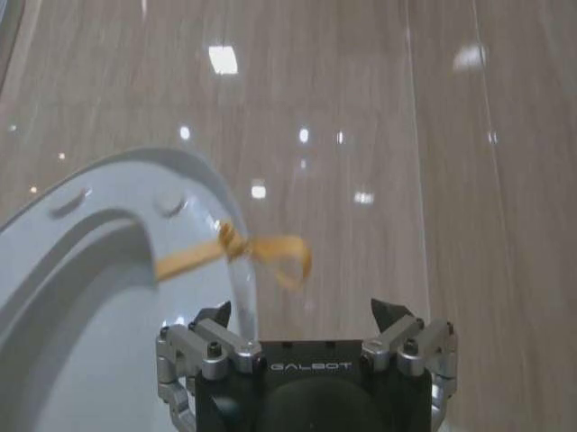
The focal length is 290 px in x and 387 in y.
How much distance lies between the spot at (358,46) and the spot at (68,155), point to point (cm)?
85.1 cm
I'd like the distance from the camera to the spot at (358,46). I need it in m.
0.849 m
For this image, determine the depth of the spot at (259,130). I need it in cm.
79.3 cm
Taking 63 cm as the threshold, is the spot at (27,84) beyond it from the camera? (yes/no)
yes
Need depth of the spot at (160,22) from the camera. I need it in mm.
903 mm
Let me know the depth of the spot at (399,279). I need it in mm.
690 mm
